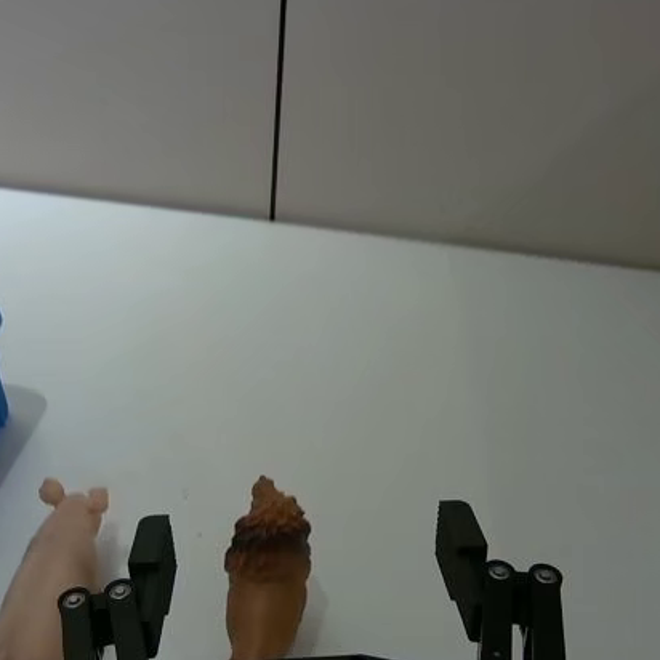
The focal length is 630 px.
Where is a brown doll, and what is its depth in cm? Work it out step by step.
Pixel: (269, 553)
Edge pixels: (228, 573), (308, 574)
Apparent span = √((308 - 228)² + (574 - 573)²) = 80 px
Physical span ≈ 3.1 cm
Depth = focal length × physical span / apparent span = 630 × 3.1 / 80 = 24.4 cm
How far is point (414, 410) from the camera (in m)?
0.392
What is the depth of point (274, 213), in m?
0.558
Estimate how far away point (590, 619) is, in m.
0.295
